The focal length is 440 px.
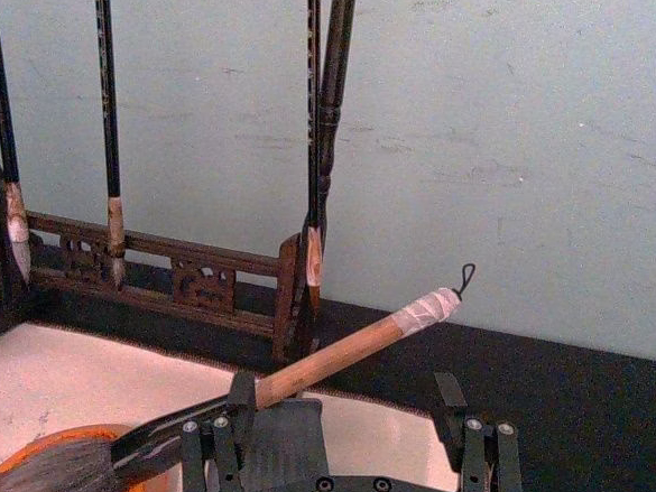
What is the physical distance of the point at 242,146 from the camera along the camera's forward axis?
44.2cm

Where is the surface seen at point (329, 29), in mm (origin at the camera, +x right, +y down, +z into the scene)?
(1, -118, 239)

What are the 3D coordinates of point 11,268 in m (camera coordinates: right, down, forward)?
(-0.246, 0.017, 0.338)

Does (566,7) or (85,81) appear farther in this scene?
(85,81)

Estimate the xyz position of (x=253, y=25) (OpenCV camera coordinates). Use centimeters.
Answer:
(-6.7, -20.1, 39.9)

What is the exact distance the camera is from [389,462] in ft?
0.915

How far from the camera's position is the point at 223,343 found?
0.370 metres

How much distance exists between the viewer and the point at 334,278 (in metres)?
0.468

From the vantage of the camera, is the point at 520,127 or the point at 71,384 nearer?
the point at 71,384

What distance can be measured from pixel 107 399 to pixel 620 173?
0.447 metres

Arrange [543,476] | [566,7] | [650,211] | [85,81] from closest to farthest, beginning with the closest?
[543,476] → [566,7] → [650,211] → [85,81]

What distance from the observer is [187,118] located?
444mm

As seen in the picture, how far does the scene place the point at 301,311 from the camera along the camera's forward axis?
0.931 feet

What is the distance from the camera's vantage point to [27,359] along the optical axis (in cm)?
33.3

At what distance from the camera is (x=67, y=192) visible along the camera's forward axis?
19.91 inches

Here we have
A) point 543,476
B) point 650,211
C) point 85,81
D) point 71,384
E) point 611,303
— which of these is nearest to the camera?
point 543,476

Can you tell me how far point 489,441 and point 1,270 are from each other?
0.364 meters

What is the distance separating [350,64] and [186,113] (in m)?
0.172

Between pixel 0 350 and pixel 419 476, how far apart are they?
324 mm

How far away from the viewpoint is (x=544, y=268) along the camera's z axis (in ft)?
1.375

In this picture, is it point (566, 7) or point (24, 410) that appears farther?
point (566, 7)

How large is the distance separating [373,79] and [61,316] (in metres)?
0.344

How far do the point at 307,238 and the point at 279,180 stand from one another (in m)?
0.190
